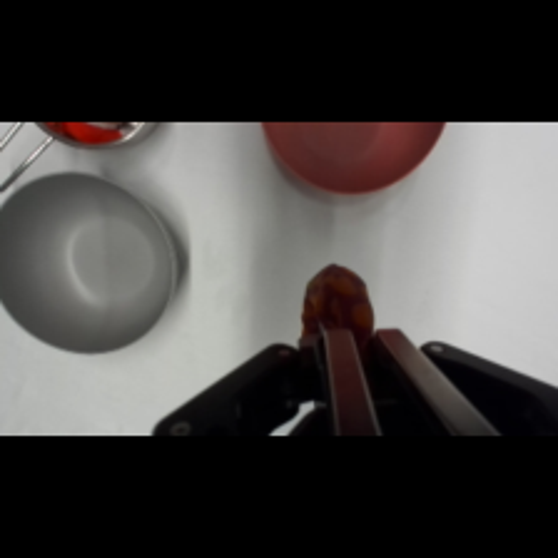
From the camera's viewpoint, the farther of the pink bowl at (352, 153) and the spot at (130, 414) is the spot at (130, 414).
From the camera's viewpoint, the farther of the spot at (509, 232) and the spot at (424, 387) is the spot at (509, 232).
From the camera's viewpoint, the farther of the spot at (240, 374) and the spot at (474, 225) is the spot at (474, 225).
A string stretched from the pink bowl at (352, 153) to the grey bowl at (85, 260) would measure 323mm.
Seen from the camera, the grey bowl at (85, 260) lies at a depth of 343mm.
The depth of the spot at (178, 245) is 346mm.
The distance between the lens and the spot at (108, 173) is 328mm.
The actual distance between the spot at (108, 173) and the spot at (130, 414) is close to 293mm.
